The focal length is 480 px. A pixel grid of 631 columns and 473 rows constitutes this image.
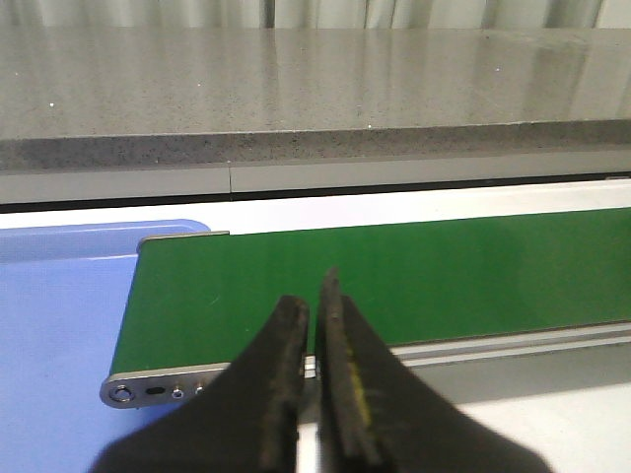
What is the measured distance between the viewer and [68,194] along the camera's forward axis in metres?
0.590

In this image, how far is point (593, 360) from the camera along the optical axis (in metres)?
0.415

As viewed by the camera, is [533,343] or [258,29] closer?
[533,343]

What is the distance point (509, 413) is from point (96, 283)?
38.2 cm

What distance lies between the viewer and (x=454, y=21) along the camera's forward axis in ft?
3.894

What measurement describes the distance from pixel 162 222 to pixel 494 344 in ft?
1.153

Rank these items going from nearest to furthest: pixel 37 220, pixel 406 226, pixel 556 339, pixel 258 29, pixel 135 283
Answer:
pixel 556 339 → pixel 135 283 → pixel 406 226 → pixel 37 220 → pixel 258 29

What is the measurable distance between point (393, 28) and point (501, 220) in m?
0.818

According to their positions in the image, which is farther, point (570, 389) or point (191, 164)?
point (191, 164)

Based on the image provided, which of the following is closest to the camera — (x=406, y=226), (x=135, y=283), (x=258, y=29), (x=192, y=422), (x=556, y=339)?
(x=192, y=422)

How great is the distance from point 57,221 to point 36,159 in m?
0.074

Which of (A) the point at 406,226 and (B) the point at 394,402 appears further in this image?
(A) the point at 406,226

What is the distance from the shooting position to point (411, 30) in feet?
3.837

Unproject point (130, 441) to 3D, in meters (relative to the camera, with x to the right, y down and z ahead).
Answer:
(-0.023, 0.028, 0.060)

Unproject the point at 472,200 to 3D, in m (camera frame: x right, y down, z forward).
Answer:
(0.208, -0.019, 0.644)

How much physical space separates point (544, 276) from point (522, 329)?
73mm

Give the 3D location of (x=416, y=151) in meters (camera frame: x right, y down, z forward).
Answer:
(0.131, -0.083, 0.632)

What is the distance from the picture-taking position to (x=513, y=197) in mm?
653

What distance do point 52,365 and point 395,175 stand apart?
1.460ft

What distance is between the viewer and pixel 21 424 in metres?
0.340

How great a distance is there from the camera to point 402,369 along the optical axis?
8.3 centimetres

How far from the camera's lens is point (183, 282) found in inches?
15.02

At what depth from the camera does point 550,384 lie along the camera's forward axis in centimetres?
39.2
